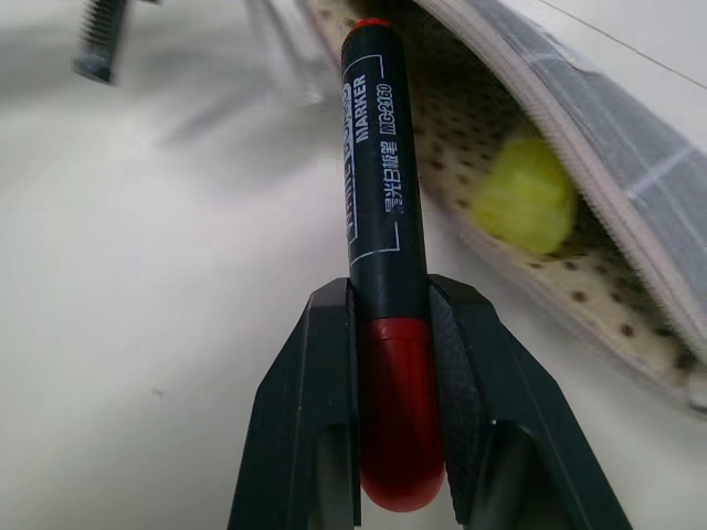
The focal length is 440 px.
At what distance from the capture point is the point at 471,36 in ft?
0.356

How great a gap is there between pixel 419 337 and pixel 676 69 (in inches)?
10.15

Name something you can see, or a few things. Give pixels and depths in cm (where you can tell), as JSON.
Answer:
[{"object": "red marker", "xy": [380, 210], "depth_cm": 9.8}, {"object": "highlighter", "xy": [529, 194]}]

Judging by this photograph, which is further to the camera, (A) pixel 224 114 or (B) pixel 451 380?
(A) pixel 224 114

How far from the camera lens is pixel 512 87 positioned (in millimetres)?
106

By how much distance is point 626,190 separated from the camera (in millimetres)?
95

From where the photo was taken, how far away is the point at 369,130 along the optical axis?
0.106m

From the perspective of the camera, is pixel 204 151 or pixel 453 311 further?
pixel 204 151

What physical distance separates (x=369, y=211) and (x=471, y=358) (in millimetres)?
44

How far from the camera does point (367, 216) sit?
99 millimetres

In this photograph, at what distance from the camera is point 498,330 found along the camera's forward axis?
72 mm

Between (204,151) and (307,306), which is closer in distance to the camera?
(307,306)

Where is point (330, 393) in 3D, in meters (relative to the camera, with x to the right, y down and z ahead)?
(-0.002, 0.018, 0.062)

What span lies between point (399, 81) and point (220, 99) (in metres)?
0.138

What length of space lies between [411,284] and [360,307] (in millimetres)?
12

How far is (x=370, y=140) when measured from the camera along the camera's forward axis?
4.13 inches

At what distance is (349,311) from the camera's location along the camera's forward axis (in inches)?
3.19

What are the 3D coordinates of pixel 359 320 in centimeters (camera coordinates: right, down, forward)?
(0.2, 1.1, 8.9)
